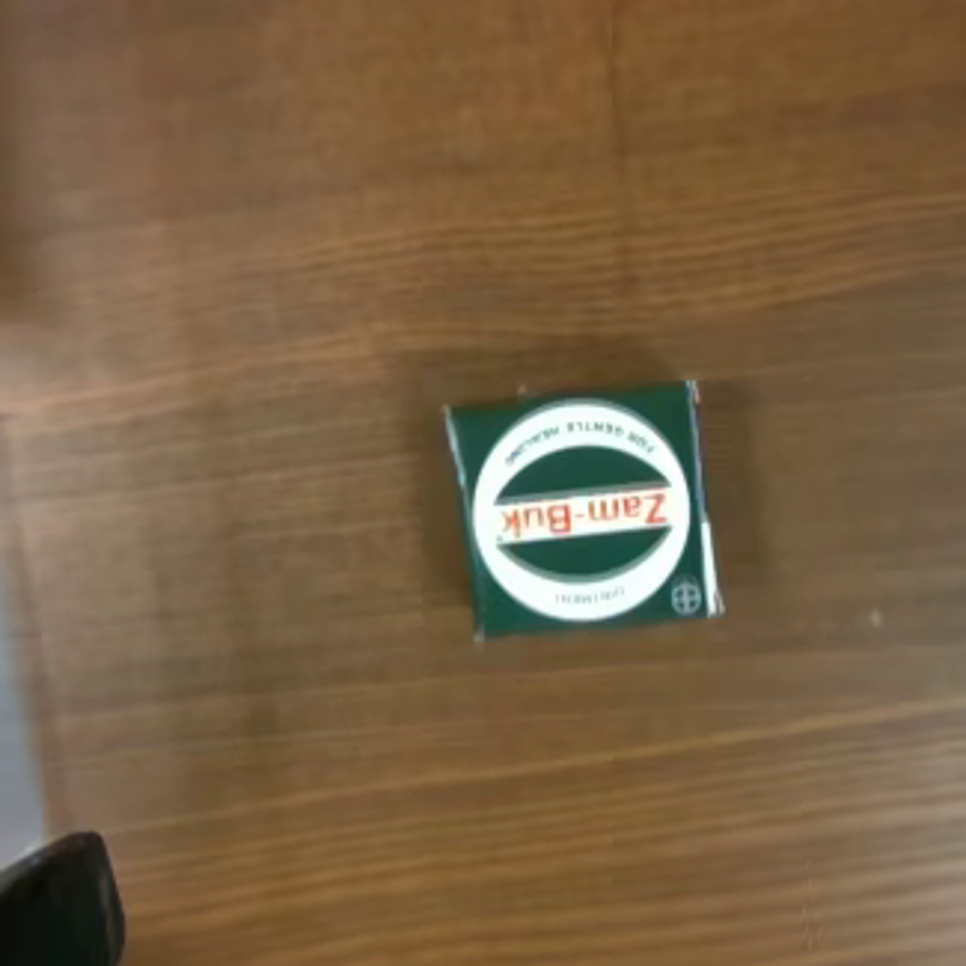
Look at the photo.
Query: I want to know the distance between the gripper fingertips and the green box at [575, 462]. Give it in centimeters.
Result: approx 16.3 centimeters
